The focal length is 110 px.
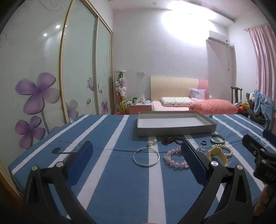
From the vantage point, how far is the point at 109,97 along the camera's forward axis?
2.180m

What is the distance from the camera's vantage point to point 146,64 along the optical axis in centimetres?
220.8

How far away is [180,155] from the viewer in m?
0.253

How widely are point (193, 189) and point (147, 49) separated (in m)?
2.531

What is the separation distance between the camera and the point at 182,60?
2112 mm

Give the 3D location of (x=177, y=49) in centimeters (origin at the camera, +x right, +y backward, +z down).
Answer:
(94.6, -204.6, -147.5)

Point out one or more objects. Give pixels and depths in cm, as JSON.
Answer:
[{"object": "striped cloth", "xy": [110, 186], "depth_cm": 16.7}]

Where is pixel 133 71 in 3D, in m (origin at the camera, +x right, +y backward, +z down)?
(-0.099, -2.270, -0.913)

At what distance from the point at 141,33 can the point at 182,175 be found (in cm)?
270.4

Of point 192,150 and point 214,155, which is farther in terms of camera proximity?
point 214,155

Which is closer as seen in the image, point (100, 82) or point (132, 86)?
point (100, 82)

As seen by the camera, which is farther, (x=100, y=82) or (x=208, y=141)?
(x=100, y=82)

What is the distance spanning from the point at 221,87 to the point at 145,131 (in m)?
2.983

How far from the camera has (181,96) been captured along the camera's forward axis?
88.54 inches

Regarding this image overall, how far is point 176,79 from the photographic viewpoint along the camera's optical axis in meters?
2.190

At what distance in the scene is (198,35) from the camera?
1866mm

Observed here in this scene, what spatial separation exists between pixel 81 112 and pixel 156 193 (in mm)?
1288

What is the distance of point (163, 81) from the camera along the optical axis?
7.303 feet
